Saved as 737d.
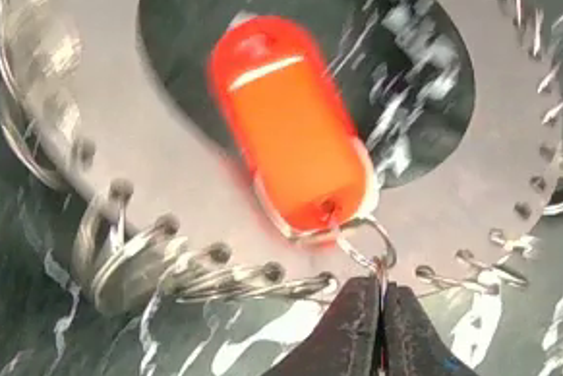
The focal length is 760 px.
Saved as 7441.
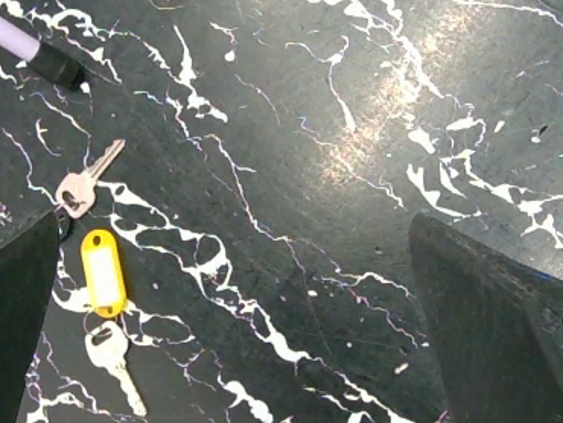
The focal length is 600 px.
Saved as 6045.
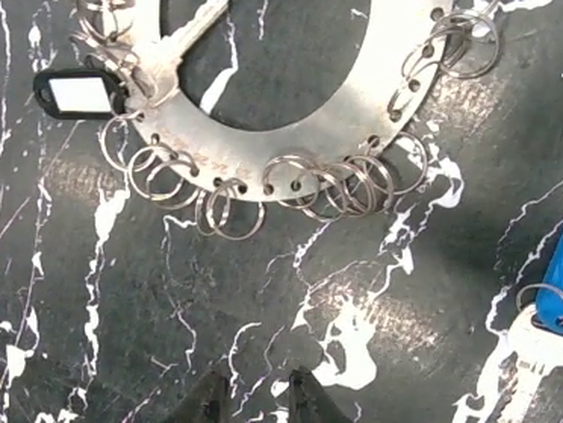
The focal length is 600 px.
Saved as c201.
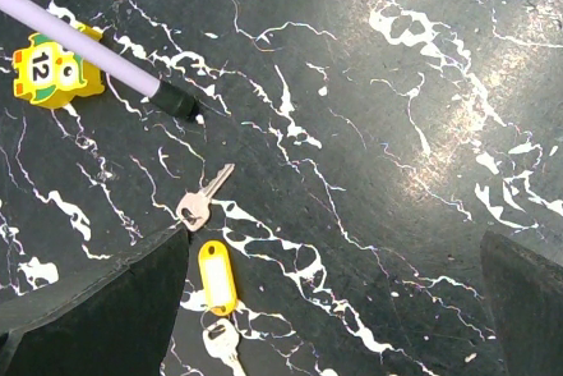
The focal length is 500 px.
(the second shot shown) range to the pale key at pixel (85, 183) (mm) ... 344
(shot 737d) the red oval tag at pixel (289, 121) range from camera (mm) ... 179
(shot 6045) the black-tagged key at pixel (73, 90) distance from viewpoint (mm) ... 255
